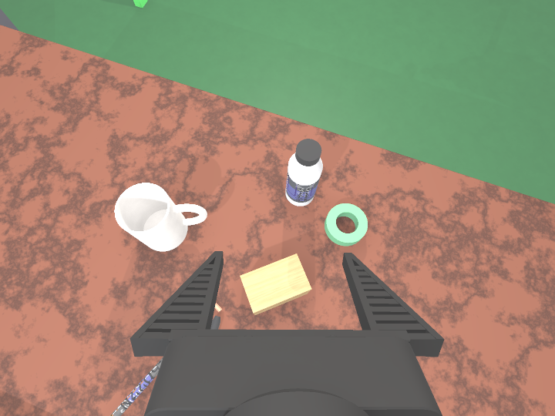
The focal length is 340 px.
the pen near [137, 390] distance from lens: 0.406 meters.
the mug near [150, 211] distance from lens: 0.482 meters.
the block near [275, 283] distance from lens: 0.409 meters.
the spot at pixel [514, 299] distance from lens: 0.462 meters.
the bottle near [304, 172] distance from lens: 0.410 meters.
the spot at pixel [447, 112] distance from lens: 1.625 meters.
